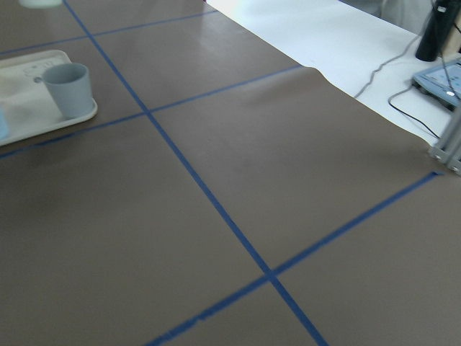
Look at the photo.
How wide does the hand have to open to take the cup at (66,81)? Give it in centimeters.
7 centimeters
